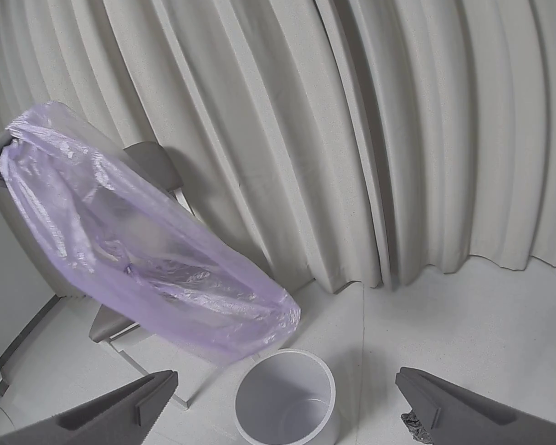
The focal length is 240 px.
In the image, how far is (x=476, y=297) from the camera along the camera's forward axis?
642 millimetres

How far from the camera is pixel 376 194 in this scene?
65.5 cm

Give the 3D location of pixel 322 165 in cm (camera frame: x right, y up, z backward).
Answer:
(14.3, 18.4, -75.0)

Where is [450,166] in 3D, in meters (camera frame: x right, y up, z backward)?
(0.509, 0.181, -0.600)

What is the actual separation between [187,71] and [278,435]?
3.579 ft

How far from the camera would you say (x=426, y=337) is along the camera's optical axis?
60.2 cm

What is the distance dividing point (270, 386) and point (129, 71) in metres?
1.117

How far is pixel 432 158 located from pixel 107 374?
5.513 feet

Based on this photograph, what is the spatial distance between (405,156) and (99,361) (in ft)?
5.637

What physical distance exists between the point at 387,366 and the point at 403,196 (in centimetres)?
51.6

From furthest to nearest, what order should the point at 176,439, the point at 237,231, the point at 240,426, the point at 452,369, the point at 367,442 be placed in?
the point at 237,231 > the point at 176,439 > the point at 452,369 > the point at 367,442 > the point at 240,426

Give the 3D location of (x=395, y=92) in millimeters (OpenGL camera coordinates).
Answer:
(304, 351, -549)

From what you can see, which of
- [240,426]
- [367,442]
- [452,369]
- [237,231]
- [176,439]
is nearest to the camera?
[240,426]

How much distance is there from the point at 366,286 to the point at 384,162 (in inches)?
19.77

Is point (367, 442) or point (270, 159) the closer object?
point (367, 442)

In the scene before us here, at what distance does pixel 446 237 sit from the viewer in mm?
704

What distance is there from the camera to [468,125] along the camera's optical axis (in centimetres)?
53.2

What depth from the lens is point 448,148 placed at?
58.1 cm

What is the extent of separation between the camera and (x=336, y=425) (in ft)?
1.284

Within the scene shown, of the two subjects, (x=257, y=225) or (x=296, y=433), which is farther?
(x=257, y=225)

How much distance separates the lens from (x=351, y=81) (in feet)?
1.757

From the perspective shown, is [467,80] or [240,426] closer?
[240,426]

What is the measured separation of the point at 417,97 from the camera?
578 millimetres
